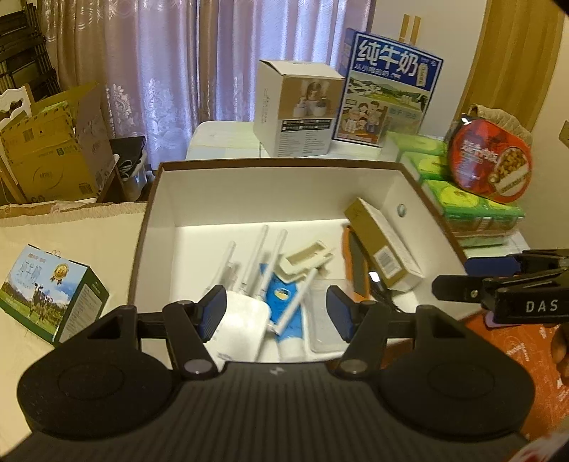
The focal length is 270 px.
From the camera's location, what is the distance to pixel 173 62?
1153 millimetres

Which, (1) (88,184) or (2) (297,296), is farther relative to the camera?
(1) (88,184)

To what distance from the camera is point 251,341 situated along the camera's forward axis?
0.24m

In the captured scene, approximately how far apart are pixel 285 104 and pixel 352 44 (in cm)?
21.6

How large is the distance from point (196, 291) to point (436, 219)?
31.9cm

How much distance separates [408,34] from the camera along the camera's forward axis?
0.76m

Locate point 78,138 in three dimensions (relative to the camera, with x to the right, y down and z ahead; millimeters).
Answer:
(-687, -302, 694)

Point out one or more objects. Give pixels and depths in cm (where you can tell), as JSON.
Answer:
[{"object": "white router", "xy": [245, 320], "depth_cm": 25.1}, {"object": "open box", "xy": [270, 199], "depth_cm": 37.3}, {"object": "blue tube", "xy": [285, 302]}, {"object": "smaller milk carton", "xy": [50, 288]}, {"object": "small white carton", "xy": [297, 107], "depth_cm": 45.8}, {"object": "blue milk carton", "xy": [389, 87], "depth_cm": 50.8}]

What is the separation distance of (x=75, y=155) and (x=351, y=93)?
90.4cm

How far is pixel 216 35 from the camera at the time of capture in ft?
3.39

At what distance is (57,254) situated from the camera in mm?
616

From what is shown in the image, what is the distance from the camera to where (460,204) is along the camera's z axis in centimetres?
35.0

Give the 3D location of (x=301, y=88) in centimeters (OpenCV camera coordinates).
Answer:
(4.4, -24.5, 43.0)

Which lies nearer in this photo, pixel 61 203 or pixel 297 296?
pixel 297 296

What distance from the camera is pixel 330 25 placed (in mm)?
1057

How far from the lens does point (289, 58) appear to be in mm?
1208

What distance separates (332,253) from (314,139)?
0.27 metres

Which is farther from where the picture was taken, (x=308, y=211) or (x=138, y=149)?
(x=138, y=149)
